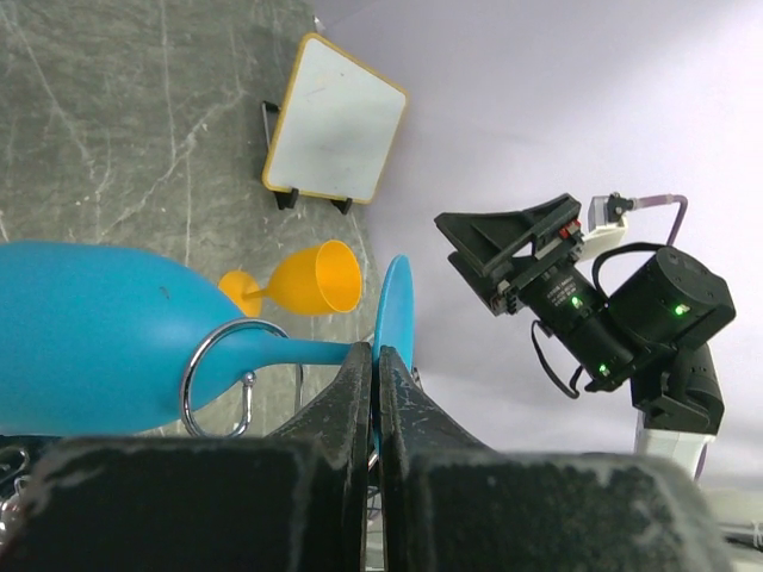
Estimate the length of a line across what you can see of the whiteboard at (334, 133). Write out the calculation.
Actual span ≈ 20.7 cm
Edges: (316, 195), (357, 61)
Span in pixels = sqrt((357 - 316)^2 + (195 - 61)^2) = 140 px
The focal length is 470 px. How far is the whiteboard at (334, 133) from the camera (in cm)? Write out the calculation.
Distance from the camera = focal length * actual span / span in pixels = 470 * 20.7 / 140 = 69.5 cm
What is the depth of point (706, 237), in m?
0.708
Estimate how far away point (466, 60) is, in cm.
80.2
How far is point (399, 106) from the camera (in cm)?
82.6
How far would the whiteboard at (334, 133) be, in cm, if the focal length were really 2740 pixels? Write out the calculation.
Distance from the camera = focal length * actual span / span in pixels = 2740 * 20.7 / 140 = 405.1 cm
